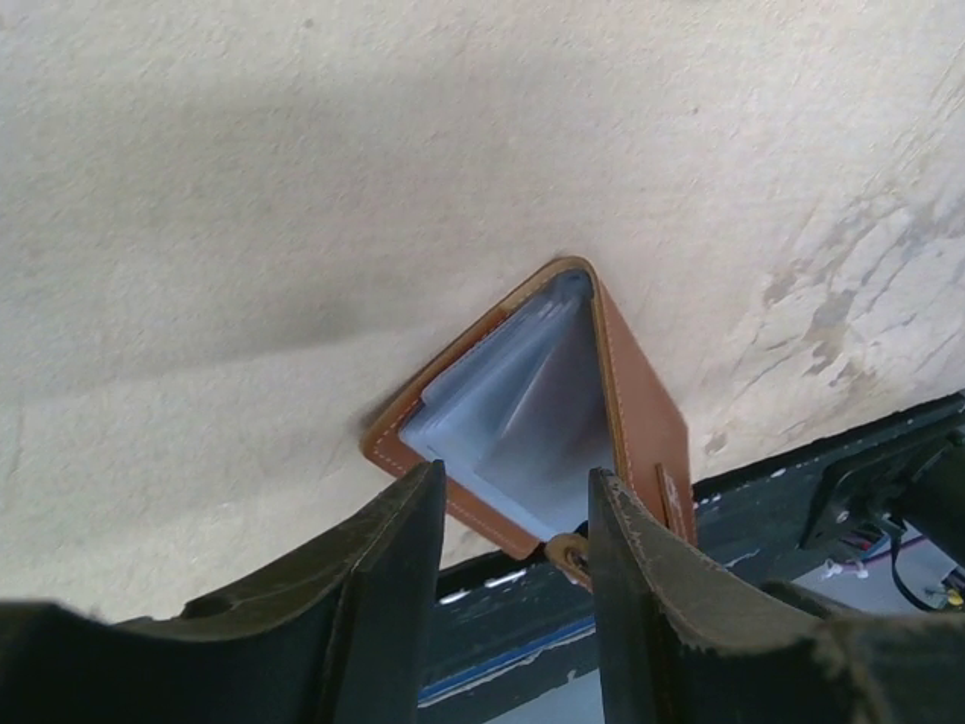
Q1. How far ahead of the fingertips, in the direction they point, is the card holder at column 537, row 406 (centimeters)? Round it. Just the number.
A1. 4

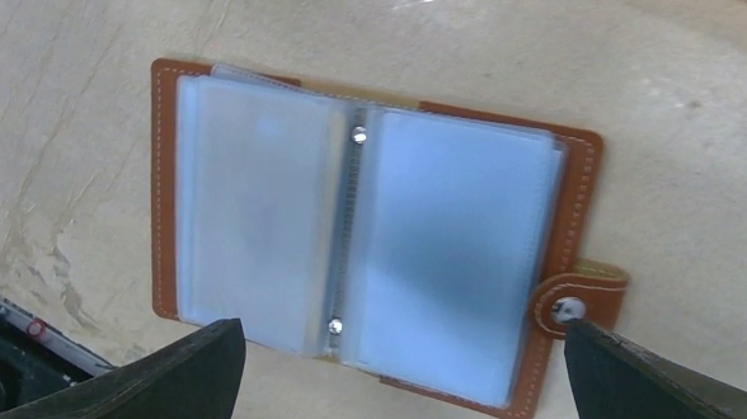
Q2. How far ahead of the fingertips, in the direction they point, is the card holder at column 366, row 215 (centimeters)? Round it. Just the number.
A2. 5

